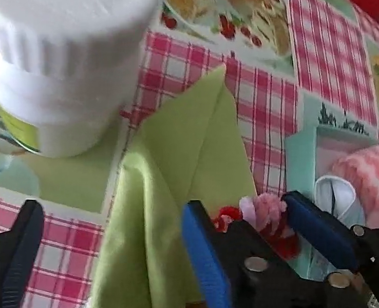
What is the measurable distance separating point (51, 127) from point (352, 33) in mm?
329

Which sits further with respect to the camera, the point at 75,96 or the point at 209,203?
the point at 209,203

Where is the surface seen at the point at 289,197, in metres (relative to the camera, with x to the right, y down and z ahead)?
(0.054, 0.023, 0.154)

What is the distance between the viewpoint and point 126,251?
0.129 meters

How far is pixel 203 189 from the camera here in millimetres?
167

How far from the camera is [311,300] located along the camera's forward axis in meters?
0.076

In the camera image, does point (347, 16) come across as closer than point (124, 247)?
No

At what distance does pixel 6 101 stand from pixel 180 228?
0.098 m

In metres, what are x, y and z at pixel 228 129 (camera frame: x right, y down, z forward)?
(0.024, -0.014, 0.181)

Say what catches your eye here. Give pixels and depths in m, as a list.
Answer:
- white pill bottle (58, 24): 0.052 m
- green cloth (175, 185): 0.159 m

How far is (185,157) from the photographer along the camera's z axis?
164 millimetres

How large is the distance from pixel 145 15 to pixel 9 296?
0.081 m

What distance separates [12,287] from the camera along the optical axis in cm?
6.7

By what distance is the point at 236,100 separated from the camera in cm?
19.3

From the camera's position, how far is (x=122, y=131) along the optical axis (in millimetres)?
156

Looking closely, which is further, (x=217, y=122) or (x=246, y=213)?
(x=217, y=122)

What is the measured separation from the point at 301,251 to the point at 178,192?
0.264 ft

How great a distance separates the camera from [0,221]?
0.120 metres
